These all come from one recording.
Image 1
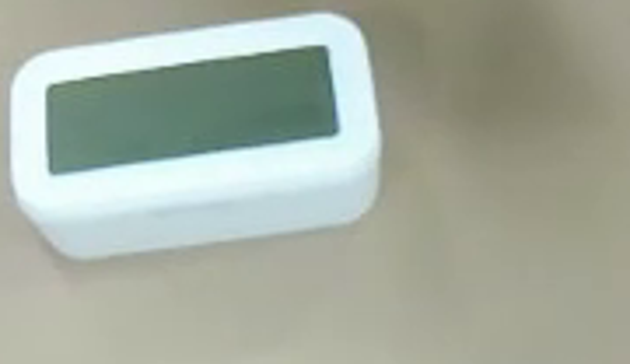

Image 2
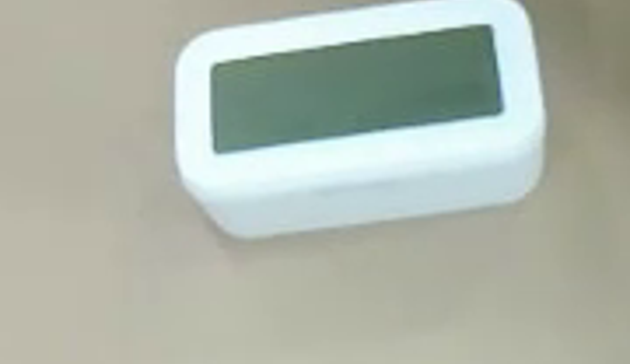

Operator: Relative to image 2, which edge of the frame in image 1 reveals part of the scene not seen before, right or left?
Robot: Right.
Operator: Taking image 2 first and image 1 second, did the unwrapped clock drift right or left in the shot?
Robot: Left.
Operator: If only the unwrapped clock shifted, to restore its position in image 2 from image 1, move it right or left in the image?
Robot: Right.
